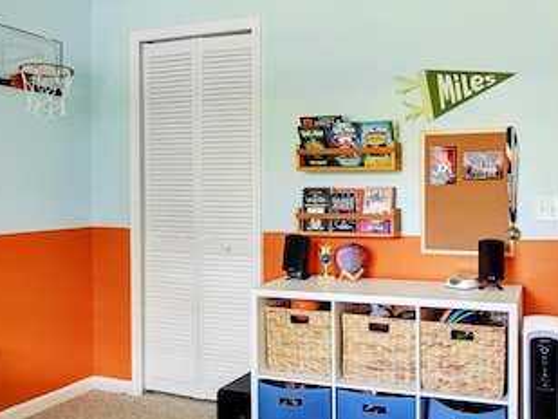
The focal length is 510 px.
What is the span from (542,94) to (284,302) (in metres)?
1.56

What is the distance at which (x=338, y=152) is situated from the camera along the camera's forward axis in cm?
255

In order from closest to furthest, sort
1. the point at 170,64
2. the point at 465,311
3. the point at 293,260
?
1. the point at 465,311
2. the point at 293,260
3. the point at 170,64

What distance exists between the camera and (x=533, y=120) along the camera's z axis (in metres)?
2.15

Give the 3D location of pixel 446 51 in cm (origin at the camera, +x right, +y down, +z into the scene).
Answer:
(81, -77, 233)

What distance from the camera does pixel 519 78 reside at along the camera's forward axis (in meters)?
2.17

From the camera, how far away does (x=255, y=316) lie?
96.8 inches

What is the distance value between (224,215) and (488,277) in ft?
5.00

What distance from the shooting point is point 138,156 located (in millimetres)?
3287

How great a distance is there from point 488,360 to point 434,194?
2.64 feet

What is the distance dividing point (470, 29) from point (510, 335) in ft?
4.60

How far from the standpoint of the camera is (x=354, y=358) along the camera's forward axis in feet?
7.46

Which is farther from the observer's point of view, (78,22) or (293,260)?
(78,22)

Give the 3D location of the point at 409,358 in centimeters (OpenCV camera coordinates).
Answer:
(56, 63, 215)

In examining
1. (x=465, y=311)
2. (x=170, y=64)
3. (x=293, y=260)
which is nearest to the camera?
(x=465, y=311)

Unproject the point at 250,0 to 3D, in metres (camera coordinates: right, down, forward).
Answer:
(-0.14, -1.15, 2.87)

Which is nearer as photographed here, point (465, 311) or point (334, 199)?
point (465, 311)

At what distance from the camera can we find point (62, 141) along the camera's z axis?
3307 millimetres

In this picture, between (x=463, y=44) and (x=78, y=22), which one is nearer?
(x=463, y=44)

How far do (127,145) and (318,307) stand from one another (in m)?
1.65

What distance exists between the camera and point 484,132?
225cm

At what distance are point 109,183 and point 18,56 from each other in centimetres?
83

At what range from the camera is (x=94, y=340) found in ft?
11.6
